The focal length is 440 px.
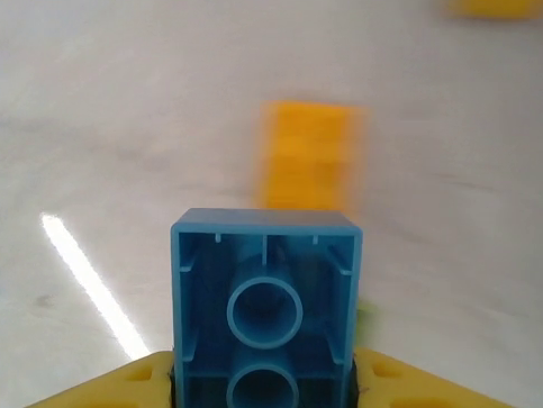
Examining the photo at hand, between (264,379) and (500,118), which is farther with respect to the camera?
(500,118)

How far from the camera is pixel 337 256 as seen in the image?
79mm

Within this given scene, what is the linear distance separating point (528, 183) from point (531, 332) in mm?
60

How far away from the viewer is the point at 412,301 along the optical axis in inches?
7.04

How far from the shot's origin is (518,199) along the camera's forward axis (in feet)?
0.587

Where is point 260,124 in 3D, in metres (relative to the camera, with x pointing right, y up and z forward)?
(-0.005, 0.032, 0.176)

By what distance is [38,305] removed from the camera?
17.6 centimetres

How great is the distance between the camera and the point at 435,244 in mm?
179

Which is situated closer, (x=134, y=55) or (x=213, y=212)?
(x=213, y=212)

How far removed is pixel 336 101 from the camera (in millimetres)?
177

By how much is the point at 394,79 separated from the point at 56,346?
17.4 centimetres

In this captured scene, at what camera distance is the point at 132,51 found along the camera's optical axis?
0.573 ft

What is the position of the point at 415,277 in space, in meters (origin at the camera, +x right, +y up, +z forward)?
(0.058, -0.029, 0.179)

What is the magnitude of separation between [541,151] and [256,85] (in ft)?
0.381

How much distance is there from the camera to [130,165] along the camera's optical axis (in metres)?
0.176

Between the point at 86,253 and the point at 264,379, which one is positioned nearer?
the point at 264,379

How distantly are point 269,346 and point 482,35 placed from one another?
6.35 inches

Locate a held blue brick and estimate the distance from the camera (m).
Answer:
[265,298], 0.084 m
